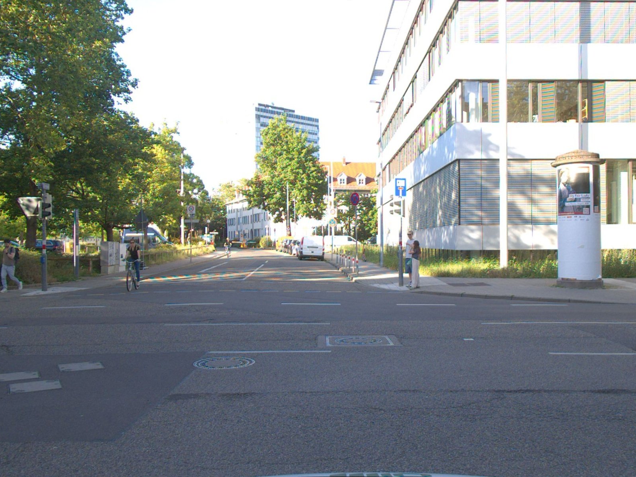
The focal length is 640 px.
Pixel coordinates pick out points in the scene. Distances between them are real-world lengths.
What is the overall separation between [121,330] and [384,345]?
491 cm

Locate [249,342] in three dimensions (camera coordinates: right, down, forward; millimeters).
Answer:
(-1045, 1505, 9798)

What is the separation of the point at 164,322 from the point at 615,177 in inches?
1081

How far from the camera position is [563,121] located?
1404 inches

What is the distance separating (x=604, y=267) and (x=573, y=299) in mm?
7740

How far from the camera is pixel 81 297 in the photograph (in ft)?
64.5

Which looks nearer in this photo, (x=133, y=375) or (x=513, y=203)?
(x=133, y=375)

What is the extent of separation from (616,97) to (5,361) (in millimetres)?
30639

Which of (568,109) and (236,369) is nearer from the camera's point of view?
(236,369)

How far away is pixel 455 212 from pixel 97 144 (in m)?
17.6

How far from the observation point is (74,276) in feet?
88.3

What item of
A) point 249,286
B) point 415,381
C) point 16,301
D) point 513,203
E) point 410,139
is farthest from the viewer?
point 410,139

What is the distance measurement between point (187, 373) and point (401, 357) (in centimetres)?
279

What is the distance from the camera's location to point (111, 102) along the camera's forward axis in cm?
3173

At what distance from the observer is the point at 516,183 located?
31.3 metres

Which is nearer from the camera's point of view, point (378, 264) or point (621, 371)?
point (621, 371)

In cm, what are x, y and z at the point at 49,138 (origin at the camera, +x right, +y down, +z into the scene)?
(-1016, -360, 2484)

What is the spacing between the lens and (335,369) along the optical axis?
7687 millimetres

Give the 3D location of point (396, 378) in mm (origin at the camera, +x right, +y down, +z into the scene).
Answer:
(865, 1469, 7031)

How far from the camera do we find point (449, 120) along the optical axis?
34128mm

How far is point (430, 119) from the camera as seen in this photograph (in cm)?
3989

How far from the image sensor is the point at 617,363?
25.6 ft

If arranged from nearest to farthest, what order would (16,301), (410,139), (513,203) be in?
(16,301), (513,203), (410,139)
